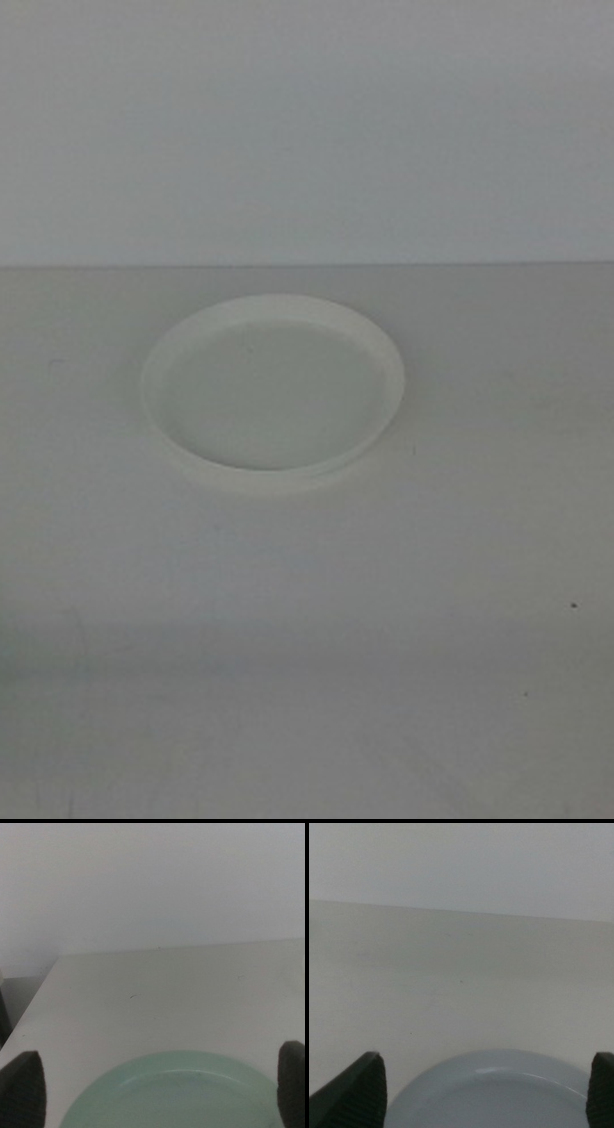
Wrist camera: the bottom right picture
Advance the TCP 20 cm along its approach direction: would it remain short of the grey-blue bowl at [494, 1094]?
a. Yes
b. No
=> b
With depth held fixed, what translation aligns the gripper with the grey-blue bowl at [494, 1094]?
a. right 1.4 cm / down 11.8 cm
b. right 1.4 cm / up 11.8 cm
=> a
